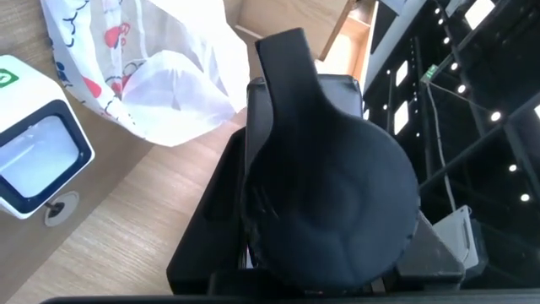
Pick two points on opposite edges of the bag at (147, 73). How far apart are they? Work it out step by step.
True size ≈ 23.6 cm
Endpoints: (57, 73), (248, 73)
Apparent size = 248 - 57 = 191 px
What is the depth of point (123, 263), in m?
0.457
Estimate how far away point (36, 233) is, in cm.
38.4
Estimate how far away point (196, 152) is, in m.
0.635
